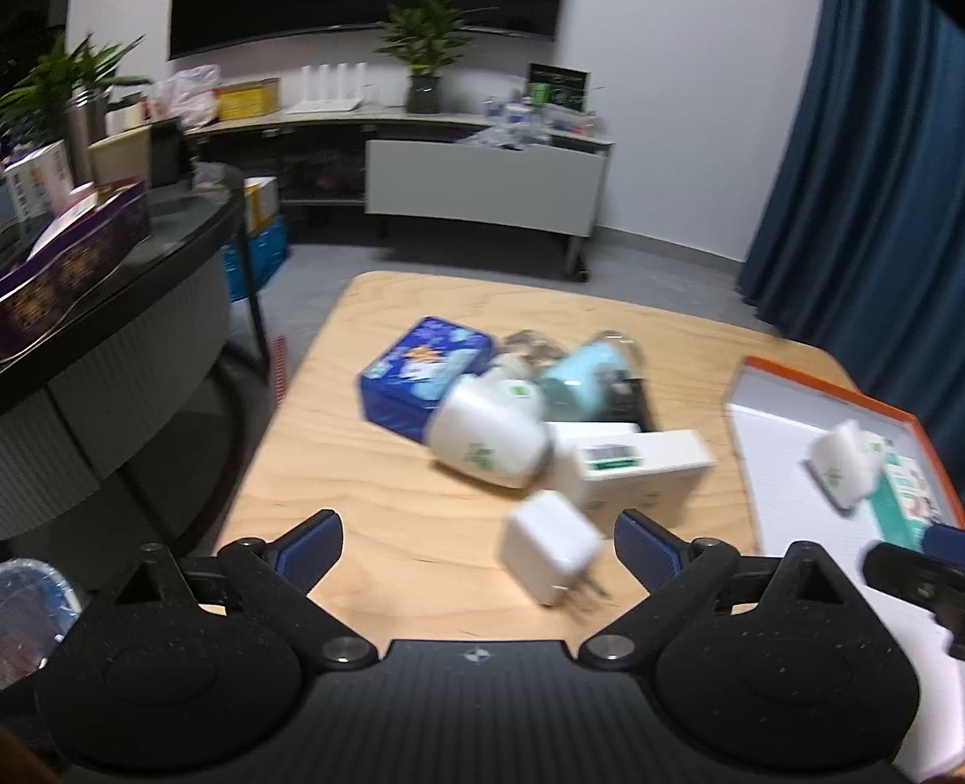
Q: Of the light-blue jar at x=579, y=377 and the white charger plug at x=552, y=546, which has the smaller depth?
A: the white charger plug
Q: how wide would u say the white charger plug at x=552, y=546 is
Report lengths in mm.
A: approximately 43 millimeters
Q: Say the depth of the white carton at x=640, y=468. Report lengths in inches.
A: approximately 7.5 inches
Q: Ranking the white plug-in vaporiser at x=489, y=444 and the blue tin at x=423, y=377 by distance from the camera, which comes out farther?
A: the blue tin
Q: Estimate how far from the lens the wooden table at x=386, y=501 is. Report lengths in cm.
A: approximately 23.1 centimeters
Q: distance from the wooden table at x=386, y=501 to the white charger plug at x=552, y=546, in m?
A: approximately 0.095 meters
